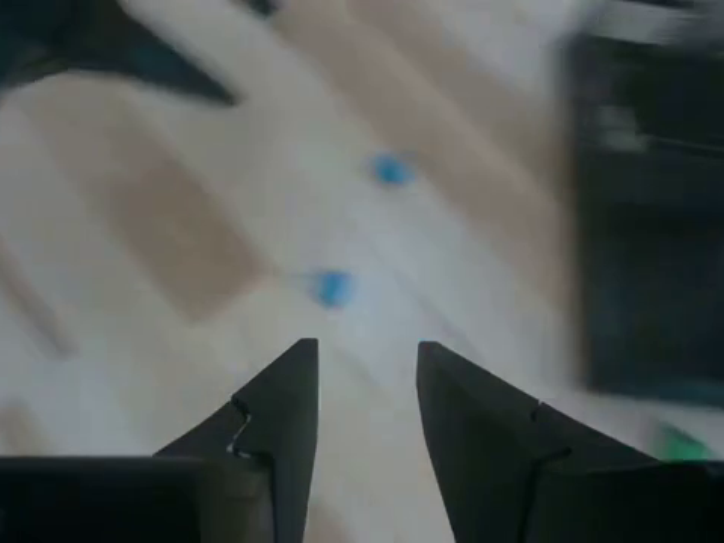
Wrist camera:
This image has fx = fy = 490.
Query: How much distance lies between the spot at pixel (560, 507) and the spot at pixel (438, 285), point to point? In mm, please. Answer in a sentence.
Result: The actual distance between the spot at pixel (560, 507) and the spot at pixel (438, 285) is close to 182 mm.
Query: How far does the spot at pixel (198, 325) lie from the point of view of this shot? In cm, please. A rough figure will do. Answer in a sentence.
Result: The distance between the lens and the spot at pixel (198, 325) is 21 cm.
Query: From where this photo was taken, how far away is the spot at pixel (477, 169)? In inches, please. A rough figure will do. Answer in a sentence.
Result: Along the camera's viewing axis, the spot at pixel (477, 169) is 10 in out.
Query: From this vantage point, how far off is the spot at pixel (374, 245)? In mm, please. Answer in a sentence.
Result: The spot at pixel (374, 245) appears at a camera distance of 238 mm.
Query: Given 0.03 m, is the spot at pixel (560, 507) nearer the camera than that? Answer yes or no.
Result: no
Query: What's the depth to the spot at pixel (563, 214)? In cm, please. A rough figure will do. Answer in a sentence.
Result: Along the camera's viewing axis, the spot at pixel (563, 214) is 26 cm out.
